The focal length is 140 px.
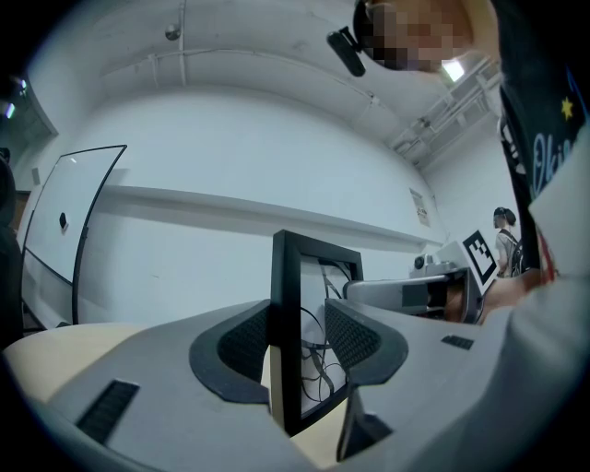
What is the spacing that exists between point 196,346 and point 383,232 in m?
1.415

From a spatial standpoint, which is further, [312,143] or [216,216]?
[312,143]

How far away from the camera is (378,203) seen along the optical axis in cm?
113.7

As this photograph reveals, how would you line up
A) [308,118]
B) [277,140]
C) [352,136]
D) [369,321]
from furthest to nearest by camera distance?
[352,136] → [308,118] → [277,140] → [369,321]

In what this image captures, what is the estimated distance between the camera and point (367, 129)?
1.507 meters

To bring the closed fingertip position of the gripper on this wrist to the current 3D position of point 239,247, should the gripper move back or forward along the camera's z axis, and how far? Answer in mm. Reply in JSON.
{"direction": "forward", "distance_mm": 689}

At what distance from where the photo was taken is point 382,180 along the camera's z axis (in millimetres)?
1277

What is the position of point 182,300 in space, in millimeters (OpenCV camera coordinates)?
(-632, 366, 610)

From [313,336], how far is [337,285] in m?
0.052

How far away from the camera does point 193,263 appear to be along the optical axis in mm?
684

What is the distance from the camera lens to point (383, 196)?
1.200m

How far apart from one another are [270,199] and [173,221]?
0.625 m

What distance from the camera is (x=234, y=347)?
0.213ft

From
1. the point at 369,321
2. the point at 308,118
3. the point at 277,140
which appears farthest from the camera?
the point at 308,118

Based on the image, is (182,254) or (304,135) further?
(304,135)

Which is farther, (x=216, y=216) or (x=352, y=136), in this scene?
(x=352, y=136)

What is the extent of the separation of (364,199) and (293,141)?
75.6 cm

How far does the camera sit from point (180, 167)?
659 millimetres

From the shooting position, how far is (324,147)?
43.79 inches

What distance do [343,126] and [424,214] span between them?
1567 mm

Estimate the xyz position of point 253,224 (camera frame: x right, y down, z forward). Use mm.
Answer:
(-275, -66, 864)

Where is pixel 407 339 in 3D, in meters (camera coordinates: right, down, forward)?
(0.053, 0.050, 0.047)

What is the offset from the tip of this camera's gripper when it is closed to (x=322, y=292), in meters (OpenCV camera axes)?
(0.014, -0.003, 0.004)

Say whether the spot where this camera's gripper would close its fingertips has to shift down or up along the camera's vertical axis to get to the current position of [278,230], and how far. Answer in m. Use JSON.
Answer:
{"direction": "up", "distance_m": 0.085}

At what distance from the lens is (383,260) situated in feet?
3.852

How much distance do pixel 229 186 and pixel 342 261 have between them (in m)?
0.800

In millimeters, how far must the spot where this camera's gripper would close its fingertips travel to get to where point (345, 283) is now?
46
